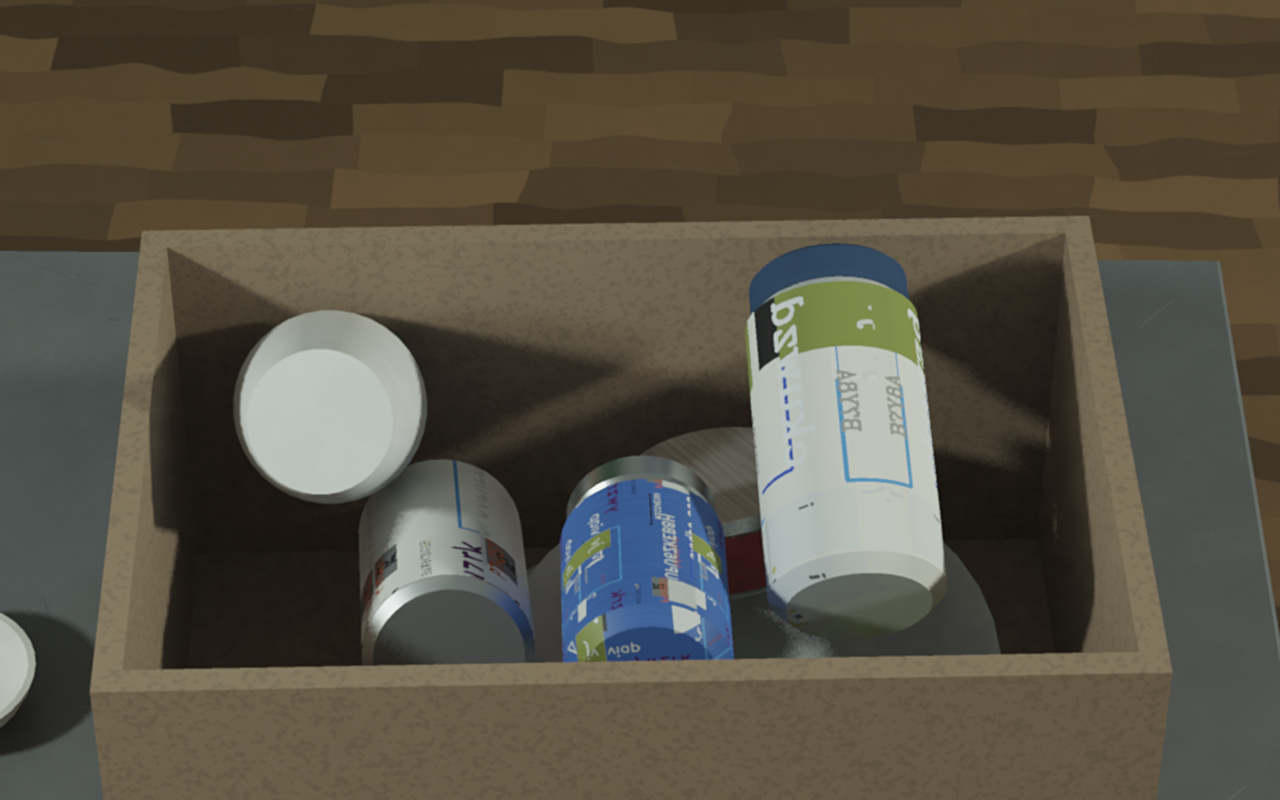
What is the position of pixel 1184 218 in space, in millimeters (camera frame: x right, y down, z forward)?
(461, -154, 3309)

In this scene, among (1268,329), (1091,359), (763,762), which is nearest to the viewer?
(763,762)

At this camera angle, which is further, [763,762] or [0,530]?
[0,530]

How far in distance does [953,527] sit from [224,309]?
1.074 ft

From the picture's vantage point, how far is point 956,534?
1669mm

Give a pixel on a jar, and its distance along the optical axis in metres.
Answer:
(644, 566), 1.434 metres

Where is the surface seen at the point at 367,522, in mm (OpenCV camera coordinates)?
(-109, 49, 1565)

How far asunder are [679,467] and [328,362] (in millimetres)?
141

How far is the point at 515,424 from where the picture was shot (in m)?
1.62

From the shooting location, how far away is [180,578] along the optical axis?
5.210ft

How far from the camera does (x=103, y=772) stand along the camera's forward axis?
1.39 metres

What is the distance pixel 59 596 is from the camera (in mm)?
1652

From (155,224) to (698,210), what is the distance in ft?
1.51

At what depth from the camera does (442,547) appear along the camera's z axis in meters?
1.50

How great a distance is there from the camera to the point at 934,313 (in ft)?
5.21

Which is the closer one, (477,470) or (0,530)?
(477,470)

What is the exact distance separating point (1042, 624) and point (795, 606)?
0.674 feet

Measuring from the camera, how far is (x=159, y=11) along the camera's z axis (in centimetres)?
353.7
